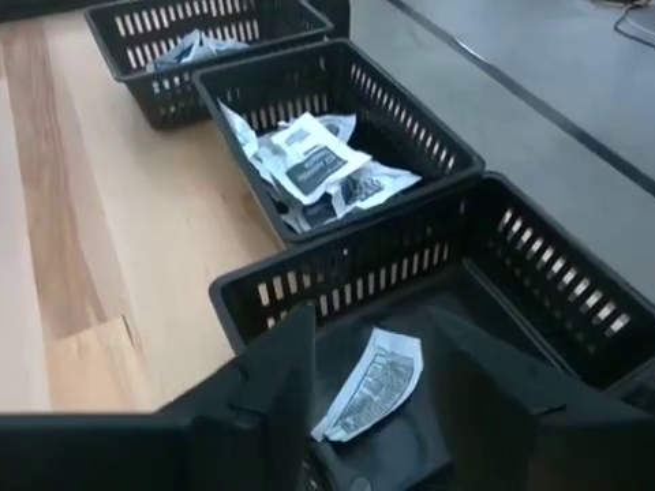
For the TCP to aim directly at the white packet at (x=378, y=386), the required in-plane correction is 0.01 m to the right and 0.07 m down.
